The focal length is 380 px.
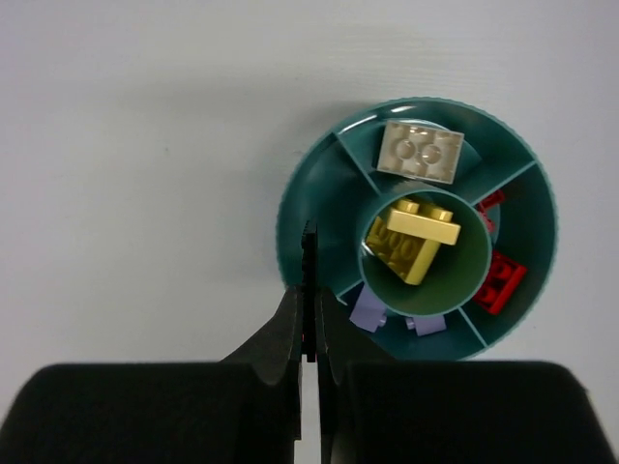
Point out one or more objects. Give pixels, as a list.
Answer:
- teal dish [291, 207]

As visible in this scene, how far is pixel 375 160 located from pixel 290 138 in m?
0.07

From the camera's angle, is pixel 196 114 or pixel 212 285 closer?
pixel 196 114

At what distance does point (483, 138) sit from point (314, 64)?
0.429 feet

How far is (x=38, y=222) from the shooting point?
0.31 m

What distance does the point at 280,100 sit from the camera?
280mm

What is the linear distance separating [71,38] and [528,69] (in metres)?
0.33

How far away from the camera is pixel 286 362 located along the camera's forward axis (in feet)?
0.25

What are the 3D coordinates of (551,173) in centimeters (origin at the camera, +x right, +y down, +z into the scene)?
(17.6, -4.7, 28.2)

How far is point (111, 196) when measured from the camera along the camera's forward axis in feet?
0.99

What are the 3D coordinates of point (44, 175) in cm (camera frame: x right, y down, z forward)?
(-21.8, -4.9, 30.1)

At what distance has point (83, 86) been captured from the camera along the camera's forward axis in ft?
0.94

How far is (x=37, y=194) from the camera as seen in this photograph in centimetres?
30.5

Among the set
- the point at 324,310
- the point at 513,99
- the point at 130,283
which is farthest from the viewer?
the point at 130,283

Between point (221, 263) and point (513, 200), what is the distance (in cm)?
21.6

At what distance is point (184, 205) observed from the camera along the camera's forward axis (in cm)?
30.0

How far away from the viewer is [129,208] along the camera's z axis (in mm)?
303
